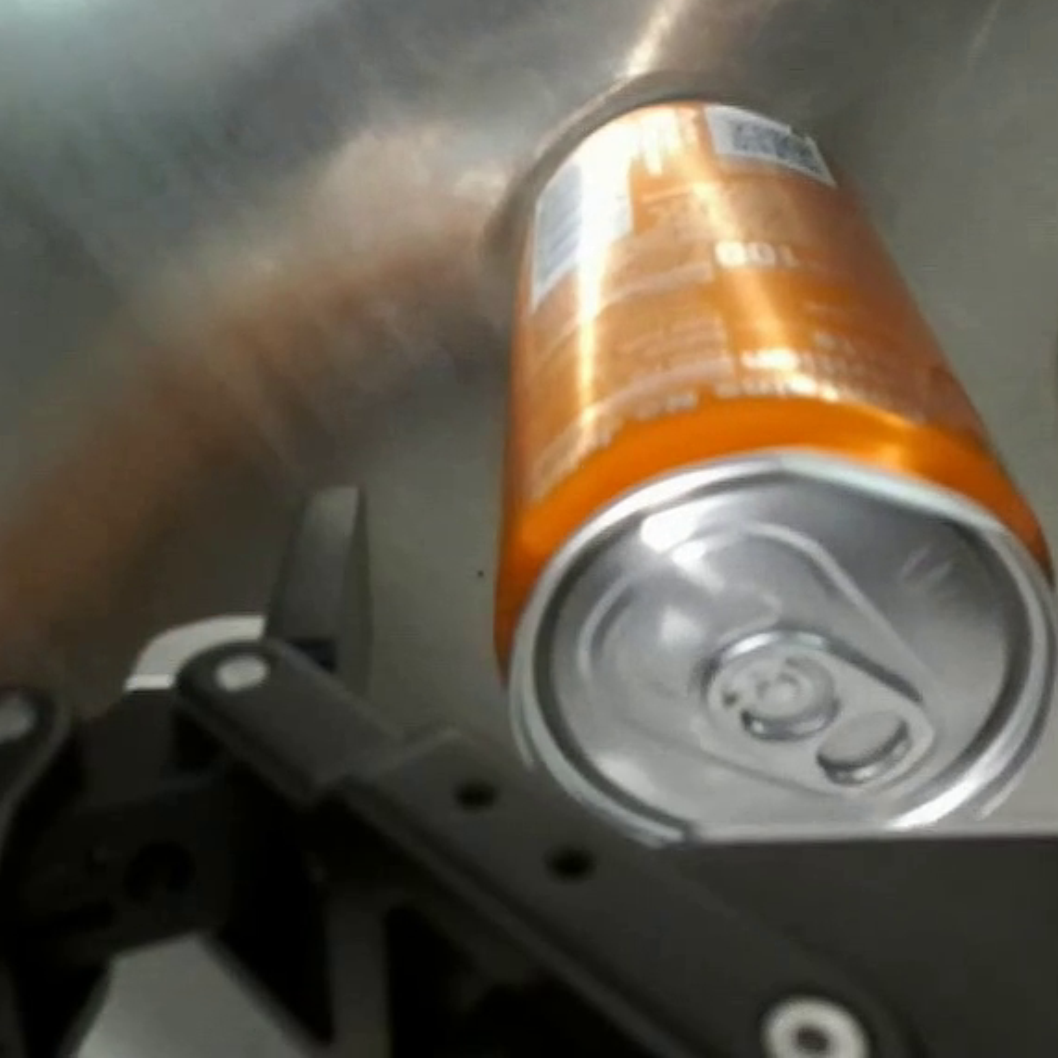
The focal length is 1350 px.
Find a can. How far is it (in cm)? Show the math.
Location: (780, 629)
Endpoints: (506, 473), (1000, 465)
Apparent size = sqrt((1000 - 506)^2 + (473 - 465)^2) = 494 px
Real size ≈ 5.0 cm
Depth = focal length * real size / apparent size = 1350 * 5.0 / 494 = 13.7 cm
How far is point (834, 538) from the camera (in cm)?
12.8
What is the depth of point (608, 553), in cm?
13.0
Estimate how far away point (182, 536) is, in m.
0.191
